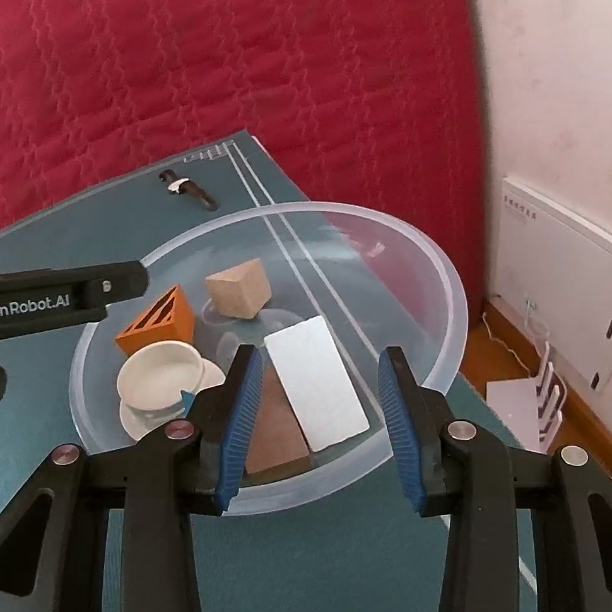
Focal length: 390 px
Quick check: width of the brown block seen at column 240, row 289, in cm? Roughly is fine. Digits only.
4
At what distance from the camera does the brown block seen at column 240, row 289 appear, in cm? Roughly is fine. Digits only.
23
